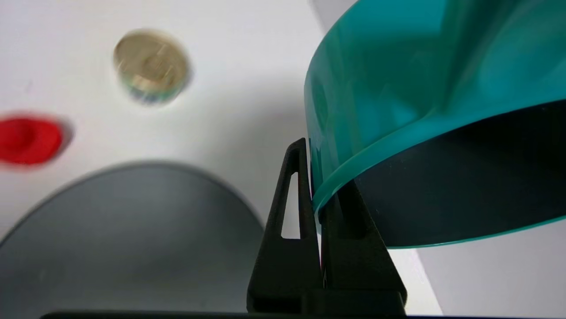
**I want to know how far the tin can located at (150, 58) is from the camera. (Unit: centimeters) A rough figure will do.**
roughly 29 cm

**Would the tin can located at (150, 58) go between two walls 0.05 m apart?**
no

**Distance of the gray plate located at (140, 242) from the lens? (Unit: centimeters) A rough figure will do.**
roughly 26 cm

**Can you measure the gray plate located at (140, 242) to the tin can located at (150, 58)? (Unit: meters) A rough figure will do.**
roughly 0.18 m

